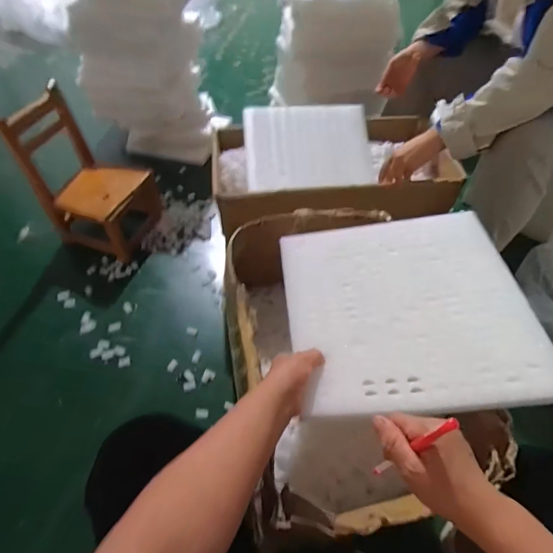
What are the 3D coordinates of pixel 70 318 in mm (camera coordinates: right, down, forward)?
(-556, 113, 996)

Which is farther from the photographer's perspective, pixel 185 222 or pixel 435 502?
pixel 185 222

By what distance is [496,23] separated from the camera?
36.51 inches

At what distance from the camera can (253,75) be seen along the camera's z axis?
1.867 meters

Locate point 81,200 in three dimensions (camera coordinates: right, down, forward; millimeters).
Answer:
(-574, -223, 1088)

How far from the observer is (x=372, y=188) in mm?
984

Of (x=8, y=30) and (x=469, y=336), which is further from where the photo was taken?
(x=8, y=30)

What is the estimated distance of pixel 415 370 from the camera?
0.526m

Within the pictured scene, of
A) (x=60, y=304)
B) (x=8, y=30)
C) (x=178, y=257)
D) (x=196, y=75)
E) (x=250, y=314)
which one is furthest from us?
(x=8, y=30)

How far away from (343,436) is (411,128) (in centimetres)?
98.9

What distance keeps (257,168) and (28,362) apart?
2.316 feet

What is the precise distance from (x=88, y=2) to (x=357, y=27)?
0.807 m

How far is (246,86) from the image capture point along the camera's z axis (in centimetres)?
185.0

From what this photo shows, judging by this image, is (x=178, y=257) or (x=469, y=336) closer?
(x=469, y=336)

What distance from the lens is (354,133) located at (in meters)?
1.067

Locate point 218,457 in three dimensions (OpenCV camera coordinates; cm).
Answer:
(-5.6, 17.1, 35.7)

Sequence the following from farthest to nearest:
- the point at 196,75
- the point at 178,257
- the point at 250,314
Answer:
the point at 196,75 → the point at 178,257 → the point at 250,314

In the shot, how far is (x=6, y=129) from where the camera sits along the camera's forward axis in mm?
948

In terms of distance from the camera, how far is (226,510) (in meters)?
0.339

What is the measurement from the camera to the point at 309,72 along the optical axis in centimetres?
124.5

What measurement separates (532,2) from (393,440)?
948mm

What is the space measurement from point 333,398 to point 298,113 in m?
0.851

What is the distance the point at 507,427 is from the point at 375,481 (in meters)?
0.187
